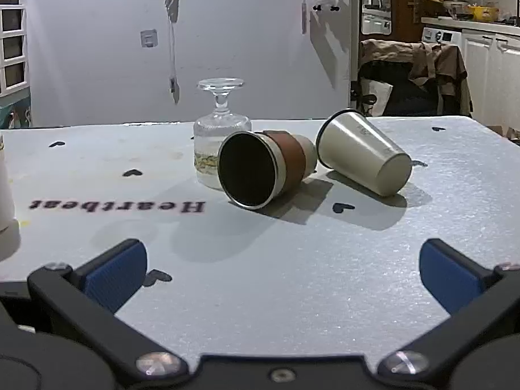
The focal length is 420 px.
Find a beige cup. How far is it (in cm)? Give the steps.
Position in the image: (351, 146)
Endpoints: (321, 128), (409, 176)
Apparent size = √((409 - 321)² + (176 - 128)²) = 100 px
True size ≈ 12.0 cm
Depth = focal length · true size / apparent size = 420 · 12.0 / 100 = 50.4 cm
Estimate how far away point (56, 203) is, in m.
0.45
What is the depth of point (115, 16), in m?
1.27
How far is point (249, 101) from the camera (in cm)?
138.7
